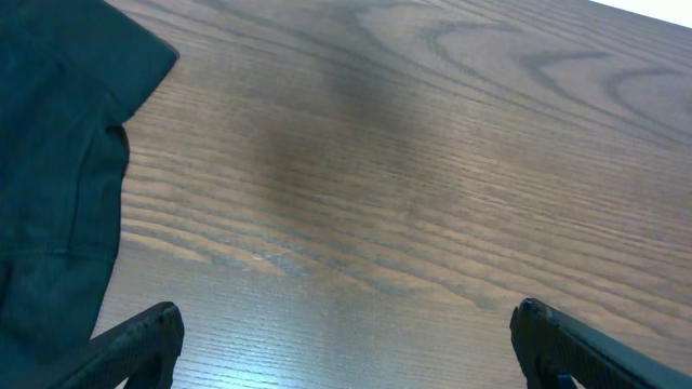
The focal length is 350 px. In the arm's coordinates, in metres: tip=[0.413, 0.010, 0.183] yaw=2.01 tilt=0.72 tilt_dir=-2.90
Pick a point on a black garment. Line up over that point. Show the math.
Black garment: pixel (84, 64)
Where the gripper would land: (305, 295)
Offset right in the picture ~ -0.192 m
Offset up in the picture ~ 0.186 m
Picture right, in the arm's axes = (cos(yaw), sin(yaw)) = (cos(2.01), sin(2.01)) = (-0.425, 0.905)
Picture up, in the arm's axes = (-sin(yaw), cos(yaw)) = (-0.905, -0.425)
Move = offset right * picture right + offset up * picture up = -0.192 * (-0.425, 0.905) + 0.186 * (-0.905, -0.425) = (-0.087, -0.253) m
Target = tip + move = (0.413, 0.010) + (-0.087, -0.253) = (0.326, -0.243) m
Distance to move = sqrt((-0.087)**2 + (-0.253)**2) = 0.268 m
Lined up already (within 0.02 m)? 0.268 >= 0.02, so no
